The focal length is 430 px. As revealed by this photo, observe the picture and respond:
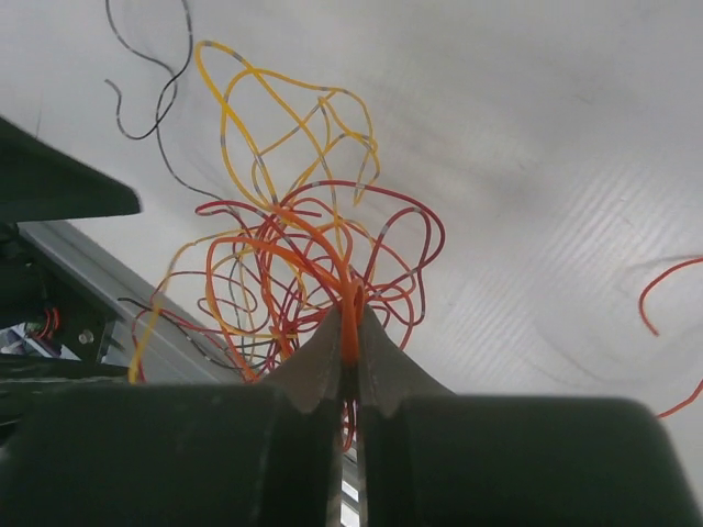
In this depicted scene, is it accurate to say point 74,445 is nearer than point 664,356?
Yes

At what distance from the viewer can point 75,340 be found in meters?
0.406

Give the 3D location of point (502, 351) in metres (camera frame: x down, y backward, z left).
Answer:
(0.054, -0.267, -0.091)

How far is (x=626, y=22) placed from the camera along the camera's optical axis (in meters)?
0.208

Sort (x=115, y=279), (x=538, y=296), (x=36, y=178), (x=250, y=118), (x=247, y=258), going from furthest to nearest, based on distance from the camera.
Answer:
(x=115, y=279) → (x=247, y=258) → (x=250, y=118) → (x=538, y=296) → (x=36, y=178)

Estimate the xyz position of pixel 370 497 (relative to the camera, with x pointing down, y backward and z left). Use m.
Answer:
(0.037, -0.068, -0.002)

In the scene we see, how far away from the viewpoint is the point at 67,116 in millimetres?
355

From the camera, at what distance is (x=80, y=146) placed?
1.174ft

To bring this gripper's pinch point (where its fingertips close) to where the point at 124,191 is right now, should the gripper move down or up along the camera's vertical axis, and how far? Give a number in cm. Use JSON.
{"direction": "up", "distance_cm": 5.3}

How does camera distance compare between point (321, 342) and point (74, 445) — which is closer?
point (74, 445)

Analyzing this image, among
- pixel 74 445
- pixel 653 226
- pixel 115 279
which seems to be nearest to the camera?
pixel 74 445

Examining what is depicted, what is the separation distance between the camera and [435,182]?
0.260 m

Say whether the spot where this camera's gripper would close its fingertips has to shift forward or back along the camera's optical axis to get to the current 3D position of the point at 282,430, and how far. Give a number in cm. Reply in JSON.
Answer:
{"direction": "back", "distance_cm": 11.1}

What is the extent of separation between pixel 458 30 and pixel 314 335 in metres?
0.206

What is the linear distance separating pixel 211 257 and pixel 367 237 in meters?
0.129

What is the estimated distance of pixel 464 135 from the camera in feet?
0.812

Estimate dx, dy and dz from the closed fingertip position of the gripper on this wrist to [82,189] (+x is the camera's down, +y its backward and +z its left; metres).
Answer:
(-0.052, -0.042, 0.123)

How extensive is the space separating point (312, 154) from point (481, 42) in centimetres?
12.1

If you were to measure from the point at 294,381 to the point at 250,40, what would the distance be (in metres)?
0.272

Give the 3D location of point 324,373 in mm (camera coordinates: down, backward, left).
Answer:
(22, -86, 6)

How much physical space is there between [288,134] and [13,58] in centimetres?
27.3

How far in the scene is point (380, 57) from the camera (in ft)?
0.838

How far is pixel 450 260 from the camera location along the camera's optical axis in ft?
0.873

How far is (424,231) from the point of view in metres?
0.268

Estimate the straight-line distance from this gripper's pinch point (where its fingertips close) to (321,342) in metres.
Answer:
0.045

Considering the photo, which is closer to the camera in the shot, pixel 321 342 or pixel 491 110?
pixel 321 342

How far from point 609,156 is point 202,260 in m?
0.285
